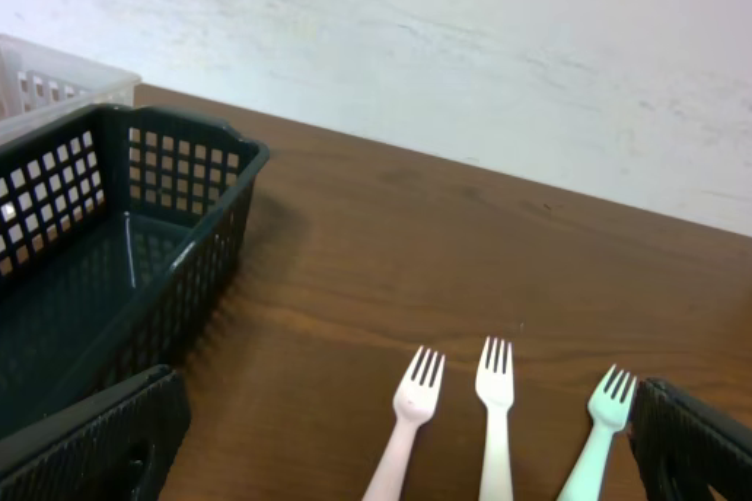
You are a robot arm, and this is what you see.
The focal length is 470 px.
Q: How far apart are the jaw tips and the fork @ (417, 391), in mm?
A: 209 mm, roughly.
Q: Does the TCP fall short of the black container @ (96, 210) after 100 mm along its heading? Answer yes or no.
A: Yes
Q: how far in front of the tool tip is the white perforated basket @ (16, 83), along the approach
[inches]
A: Close to 12.3 in.
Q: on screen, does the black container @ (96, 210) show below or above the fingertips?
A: In the photo, the black container @ (96, 210) is above the fingertips.
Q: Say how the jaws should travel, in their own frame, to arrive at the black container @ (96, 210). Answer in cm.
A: It's 22.5 cm to the left, 5.3 cm down and 24.4 cm forward in the gripper's frame.
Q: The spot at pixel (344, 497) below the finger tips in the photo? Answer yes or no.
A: Yes.
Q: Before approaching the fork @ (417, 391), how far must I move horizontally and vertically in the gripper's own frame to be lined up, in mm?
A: Aligning the claw with the fork @ (417, 391) in the end effector's frame takes 7 mm to the right and 138 mm down.
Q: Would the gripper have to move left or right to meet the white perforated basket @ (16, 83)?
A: The answer is left.
